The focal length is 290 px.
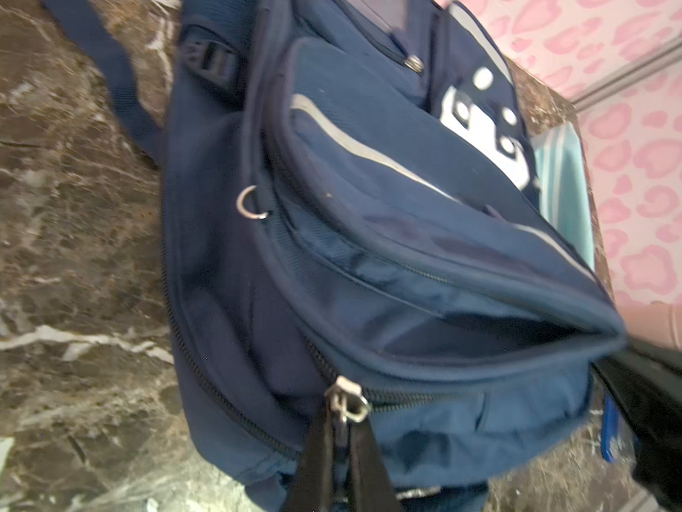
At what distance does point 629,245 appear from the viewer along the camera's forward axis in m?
0.61

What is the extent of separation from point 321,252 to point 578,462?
0.54 metres

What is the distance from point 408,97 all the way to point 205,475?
0.29m

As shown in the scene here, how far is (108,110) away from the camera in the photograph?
19.1 cm

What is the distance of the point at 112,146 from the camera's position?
0.620 feet

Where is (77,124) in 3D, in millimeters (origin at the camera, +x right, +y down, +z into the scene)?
(-169, -79, 181)

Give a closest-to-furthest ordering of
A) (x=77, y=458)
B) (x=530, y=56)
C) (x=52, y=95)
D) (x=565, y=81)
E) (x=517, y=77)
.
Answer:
(x=77, y=458) < (x=52, y=95) < (x=517, y=77) < (x=530, y=56) < (x=565, y=81)

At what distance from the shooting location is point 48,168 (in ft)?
0.56

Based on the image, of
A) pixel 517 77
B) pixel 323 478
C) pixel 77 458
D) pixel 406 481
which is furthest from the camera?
pixel 517 77

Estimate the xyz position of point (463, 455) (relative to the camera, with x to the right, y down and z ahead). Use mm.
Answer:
(56, 85, 131)

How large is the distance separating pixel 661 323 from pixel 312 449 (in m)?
0.59

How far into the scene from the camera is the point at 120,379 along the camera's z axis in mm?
171

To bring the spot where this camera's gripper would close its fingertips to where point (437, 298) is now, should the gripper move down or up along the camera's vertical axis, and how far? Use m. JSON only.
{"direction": "up", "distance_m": 0.035}

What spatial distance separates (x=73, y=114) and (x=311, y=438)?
235mm

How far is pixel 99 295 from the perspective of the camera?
0.17 meters

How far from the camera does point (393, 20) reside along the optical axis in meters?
0.24

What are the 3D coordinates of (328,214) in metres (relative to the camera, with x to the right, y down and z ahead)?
(-0.005, -0.013, 0.097)

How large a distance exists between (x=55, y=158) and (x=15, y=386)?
0.402 feet

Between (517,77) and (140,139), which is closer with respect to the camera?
(140,139)

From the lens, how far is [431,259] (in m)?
0.10

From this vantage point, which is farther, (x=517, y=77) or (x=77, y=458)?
(x=517, y=77)

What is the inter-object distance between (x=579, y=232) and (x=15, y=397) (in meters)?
0.54

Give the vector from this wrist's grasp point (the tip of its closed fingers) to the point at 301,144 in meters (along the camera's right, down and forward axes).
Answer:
(-0.013, -0.089, 0.011)

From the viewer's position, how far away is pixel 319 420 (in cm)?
8.3

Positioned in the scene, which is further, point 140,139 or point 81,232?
point 140,139

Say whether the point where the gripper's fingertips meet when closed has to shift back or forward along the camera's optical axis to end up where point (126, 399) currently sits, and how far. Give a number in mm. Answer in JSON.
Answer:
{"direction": "forward", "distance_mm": 76}

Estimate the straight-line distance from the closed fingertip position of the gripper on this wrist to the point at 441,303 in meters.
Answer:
0.06
